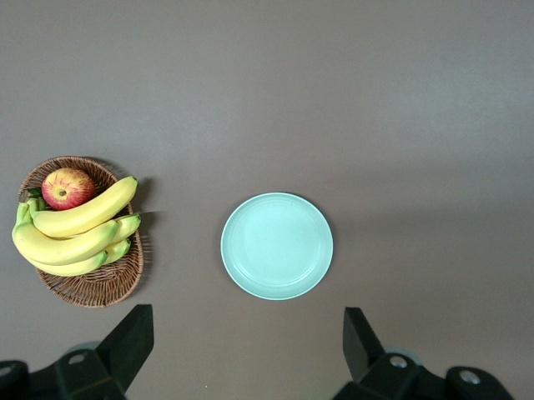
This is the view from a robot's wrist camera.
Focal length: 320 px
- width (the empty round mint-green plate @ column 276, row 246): 7.9 inches.
